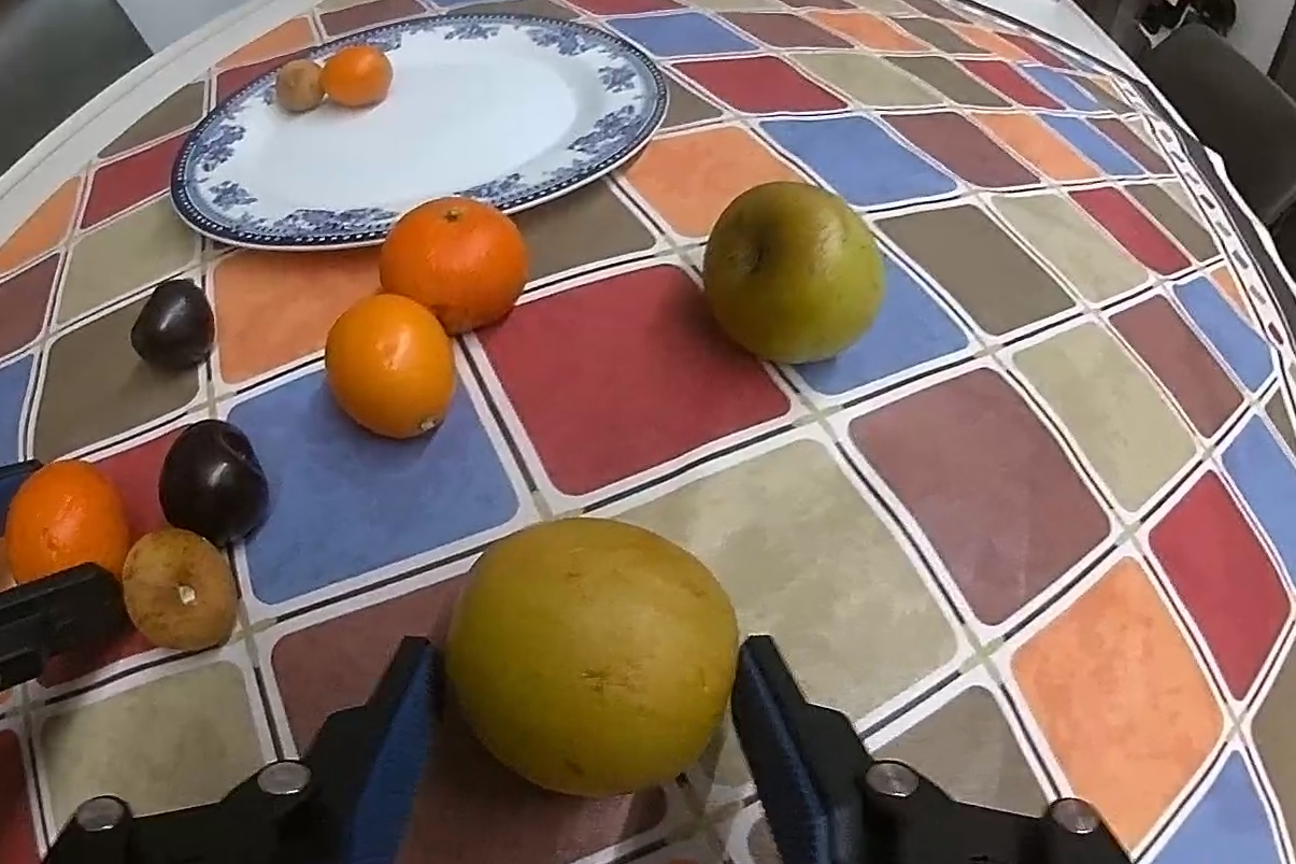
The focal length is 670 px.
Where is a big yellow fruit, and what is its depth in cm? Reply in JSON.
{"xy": [590, 647], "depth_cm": 9.2}
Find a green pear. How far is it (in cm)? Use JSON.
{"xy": [794, 273], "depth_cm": 14.8}
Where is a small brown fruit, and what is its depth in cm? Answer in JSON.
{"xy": [179, 589], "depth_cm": 11.9}
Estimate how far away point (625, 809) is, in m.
0.12
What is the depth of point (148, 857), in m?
0.06
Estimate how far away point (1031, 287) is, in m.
0.20
